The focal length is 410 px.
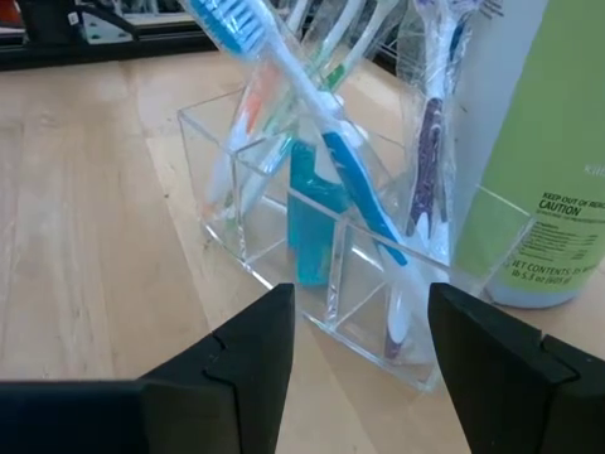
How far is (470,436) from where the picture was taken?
0.082m

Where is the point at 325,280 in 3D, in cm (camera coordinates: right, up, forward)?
(1.3, -3.0, 22.5)

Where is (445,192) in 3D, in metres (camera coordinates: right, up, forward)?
(0.063, 0.015, 0.177)

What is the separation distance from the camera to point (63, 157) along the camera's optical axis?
1.077ft

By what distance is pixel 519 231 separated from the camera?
18.9 centimetres

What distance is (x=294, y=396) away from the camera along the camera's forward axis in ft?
0.604

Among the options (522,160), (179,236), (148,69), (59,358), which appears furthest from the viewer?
(148,69)

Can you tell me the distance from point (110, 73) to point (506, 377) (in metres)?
0.504

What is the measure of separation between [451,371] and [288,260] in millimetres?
165

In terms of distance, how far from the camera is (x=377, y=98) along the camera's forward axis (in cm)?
44.0

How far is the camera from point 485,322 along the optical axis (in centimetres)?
7.8

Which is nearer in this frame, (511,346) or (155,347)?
(511,346)

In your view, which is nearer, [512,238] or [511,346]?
[511,346]

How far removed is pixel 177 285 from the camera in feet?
0.760

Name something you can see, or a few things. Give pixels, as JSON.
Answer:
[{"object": "clear plastic holder", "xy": [333, 273]}]

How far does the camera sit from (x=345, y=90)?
1.488 feet

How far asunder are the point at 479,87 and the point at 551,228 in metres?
0.075

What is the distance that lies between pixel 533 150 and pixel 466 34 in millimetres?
57
